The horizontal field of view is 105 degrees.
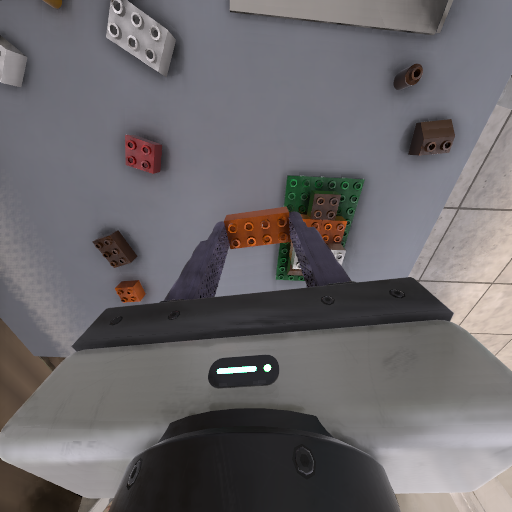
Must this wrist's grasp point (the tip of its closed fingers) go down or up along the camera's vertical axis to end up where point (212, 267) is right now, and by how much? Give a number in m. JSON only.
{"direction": "down", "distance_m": 0.038}

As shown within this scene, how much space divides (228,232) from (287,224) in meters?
0.059

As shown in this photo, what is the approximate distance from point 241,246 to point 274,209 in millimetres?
51

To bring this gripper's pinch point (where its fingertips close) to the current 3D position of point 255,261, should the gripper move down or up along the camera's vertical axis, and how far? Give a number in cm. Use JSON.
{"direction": "down", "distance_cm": 3.9}

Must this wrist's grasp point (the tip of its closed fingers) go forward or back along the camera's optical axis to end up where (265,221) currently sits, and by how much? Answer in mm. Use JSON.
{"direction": "back", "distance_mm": 20}

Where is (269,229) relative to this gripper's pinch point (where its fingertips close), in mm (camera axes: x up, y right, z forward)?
(-3, 11, -11)

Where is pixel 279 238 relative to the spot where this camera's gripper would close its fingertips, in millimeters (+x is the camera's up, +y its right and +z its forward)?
(-12, 21, -11)

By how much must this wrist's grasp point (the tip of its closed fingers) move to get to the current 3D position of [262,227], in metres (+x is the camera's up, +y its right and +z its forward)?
(-0.002, 0.004, -0.017)

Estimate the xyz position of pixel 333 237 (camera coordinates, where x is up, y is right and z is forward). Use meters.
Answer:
(0.025, 0.103, 0.260)

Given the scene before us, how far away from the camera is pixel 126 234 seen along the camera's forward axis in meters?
0.294

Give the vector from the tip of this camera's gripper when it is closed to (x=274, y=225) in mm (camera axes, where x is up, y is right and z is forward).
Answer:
(0, 16, -13)

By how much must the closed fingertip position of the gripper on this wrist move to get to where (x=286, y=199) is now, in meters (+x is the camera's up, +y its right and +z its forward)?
(0.044, 0.038, 0.050)

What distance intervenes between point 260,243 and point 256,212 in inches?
1.25

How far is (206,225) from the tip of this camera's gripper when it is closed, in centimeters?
10.8

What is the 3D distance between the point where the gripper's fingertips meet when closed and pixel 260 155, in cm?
9.7

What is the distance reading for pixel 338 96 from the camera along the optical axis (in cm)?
20.8

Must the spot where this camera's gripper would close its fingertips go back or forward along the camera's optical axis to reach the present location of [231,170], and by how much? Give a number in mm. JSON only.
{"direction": "forward", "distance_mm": 40}

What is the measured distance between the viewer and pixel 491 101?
207 millimetres

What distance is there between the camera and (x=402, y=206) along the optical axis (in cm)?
26.4

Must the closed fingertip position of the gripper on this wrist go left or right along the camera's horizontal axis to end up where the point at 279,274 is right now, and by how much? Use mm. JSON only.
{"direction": "right", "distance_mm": 35}
